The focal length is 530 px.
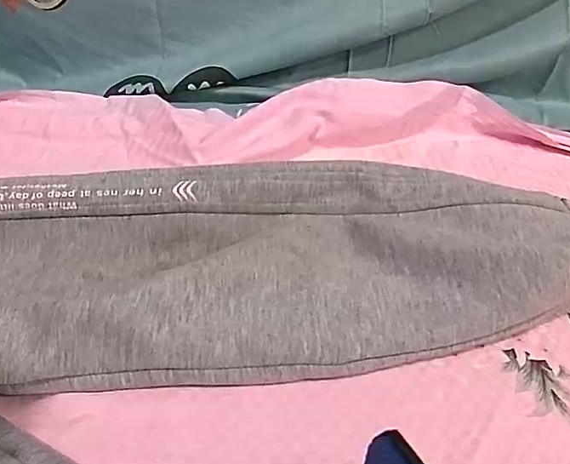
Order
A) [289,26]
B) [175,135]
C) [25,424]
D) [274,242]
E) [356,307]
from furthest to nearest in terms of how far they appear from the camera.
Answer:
[289,26]
[175,135]
[274,242]
[356,307]
[25,424]

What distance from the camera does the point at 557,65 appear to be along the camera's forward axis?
20.52 inches

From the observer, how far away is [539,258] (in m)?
0.29

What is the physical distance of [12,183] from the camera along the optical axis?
12.88 inches

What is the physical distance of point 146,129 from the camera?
464 mm

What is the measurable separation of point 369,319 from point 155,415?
120 millimetres

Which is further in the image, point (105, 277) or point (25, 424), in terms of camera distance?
point (105, 277)

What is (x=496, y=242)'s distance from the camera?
0.31 m

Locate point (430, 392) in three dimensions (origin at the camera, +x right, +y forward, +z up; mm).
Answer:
(77, 251, -77)

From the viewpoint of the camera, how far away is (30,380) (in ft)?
0.71

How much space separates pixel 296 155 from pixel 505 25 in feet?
0.97

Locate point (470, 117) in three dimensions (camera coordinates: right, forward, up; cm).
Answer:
(18.7, 48.9, 11.3)

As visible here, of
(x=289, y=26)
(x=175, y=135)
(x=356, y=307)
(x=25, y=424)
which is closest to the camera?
(x=25, y=424)

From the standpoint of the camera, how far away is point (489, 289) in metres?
0.29

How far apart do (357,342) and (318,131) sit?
231 mm

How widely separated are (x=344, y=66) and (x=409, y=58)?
0.07m

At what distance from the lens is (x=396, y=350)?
26.3 centimetres

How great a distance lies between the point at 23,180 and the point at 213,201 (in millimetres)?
135

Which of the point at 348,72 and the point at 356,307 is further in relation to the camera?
the point at 348,72

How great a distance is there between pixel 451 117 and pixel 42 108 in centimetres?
41.7

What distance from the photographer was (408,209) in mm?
349

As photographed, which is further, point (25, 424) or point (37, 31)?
point (37, 31)

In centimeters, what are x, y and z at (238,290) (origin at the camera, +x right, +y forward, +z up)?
(-2.4, 27.7, -3.1)
